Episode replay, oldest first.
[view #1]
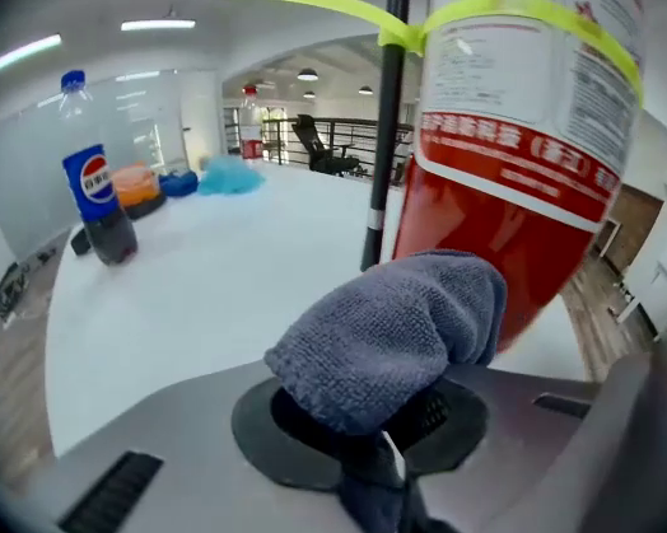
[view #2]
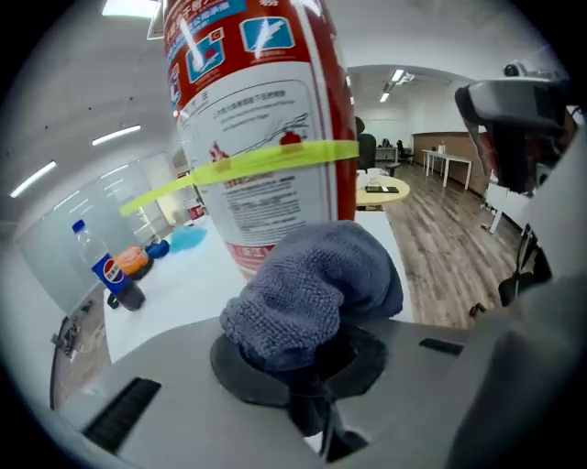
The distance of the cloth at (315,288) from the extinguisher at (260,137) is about 0.08 m.
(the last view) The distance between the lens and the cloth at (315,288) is 0.06 m.
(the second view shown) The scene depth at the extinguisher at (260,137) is 0.06 m.
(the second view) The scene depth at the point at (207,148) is 0.06 m.
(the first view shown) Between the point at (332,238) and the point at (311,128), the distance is 2.61 m.
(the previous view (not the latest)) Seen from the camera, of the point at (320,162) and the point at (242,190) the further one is the point at (320,162).
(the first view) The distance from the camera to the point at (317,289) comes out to 0.17 m.
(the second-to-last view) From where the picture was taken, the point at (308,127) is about 2.13 m away.
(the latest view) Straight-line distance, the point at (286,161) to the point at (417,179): 4.50 m.
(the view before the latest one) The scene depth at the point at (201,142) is 3.47 m.
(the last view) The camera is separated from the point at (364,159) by 1.04 m.
